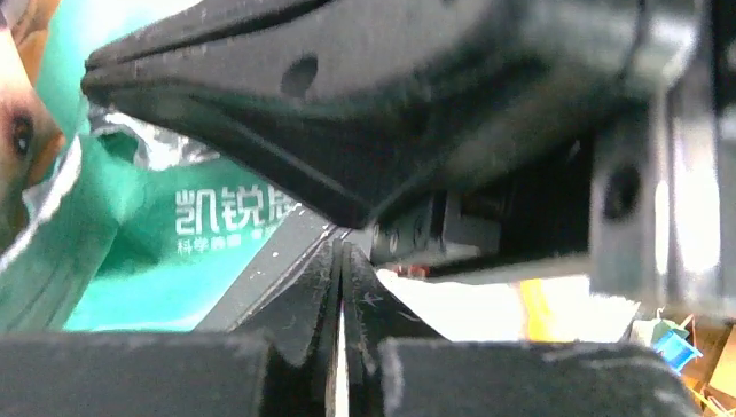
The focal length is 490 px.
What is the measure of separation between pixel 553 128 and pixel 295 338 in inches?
1.88

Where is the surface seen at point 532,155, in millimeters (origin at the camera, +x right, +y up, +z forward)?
(22, 7, 67)

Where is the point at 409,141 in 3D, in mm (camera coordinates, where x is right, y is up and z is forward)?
(7, 12, 85)

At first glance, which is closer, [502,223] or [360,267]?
[502,223]

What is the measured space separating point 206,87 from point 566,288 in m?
0.722

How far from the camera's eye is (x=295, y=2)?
0.081 meters

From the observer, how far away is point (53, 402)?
3.1 centimetres

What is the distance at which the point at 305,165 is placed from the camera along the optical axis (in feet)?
0.361

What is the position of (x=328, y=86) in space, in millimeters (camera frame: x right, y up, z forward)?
(-6, 17, 68)

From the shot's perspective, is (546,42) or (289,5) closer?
(546,42)

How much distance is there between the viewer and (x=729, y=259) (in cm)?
4.7

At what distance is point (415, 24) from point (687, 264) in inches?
1.41

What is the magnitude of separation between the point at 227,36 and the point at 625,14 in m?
0.073

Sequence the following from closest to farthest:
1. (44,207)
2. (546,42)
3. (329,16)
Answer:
(546,42) → (329,16) → (44,207)

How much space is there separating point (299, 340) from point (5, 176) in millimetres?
87

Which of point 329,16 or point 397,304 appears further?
point 397,304

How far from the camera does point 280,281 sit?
17.72 inches

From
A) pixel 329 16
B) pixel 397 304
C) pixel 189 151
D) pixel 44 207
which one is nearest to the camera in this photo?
pixel 329 16

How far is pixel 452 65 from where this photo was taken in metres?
0.050

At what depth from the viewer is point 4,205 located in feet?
0.365

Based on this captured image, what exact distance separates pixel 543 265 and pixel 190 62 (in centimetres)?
7.5

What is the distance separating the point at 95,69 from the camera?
114mm

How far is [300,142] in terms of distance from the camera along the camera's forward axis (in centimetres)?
10.9
